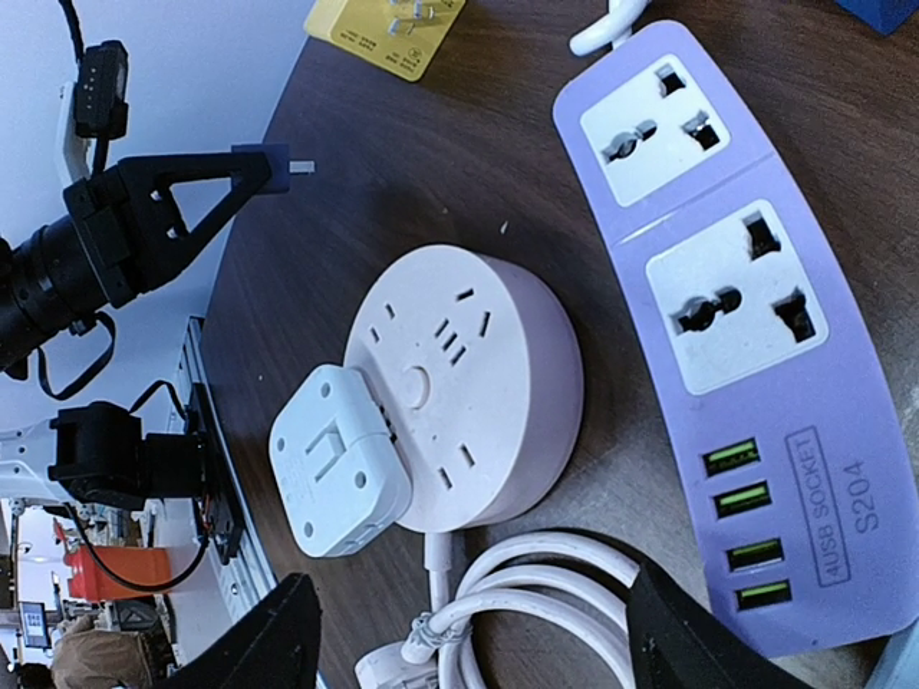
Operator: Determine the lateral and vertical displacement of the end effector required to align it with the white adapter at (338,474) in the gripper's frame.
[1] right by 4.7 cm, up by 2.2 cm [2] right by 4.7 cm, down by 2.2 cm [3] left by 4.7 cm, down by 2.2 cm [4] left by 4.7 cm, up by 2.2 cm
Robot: [3]
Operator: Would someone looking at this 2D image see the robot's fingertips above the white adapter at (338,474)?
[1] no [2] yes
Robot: [1]
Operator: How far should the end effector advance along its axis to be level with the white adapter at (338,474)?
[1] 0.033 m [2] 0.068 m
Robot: [2]
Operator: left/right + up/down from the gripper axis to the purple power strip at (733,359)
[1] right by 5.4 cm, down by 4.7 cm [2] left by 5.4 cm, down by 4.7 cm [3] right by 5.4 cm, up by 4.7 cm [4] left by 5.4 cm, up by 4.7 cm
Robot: [3]
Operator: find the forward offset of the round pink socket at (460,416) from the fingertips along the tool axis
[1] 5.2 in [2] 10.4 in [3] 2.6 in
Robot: [3]
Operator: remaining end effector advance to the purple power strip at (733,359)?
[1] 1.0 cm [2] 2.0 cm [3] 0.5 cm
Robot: [2]
